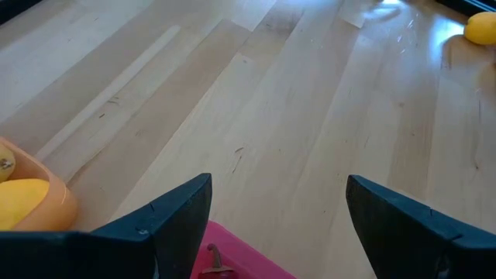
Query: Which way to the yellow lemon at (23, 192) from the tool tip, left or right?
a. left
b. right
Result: a.
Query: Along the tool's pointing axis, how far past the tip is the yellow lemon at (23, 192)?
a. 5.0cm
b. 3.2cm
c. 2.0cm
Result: a.
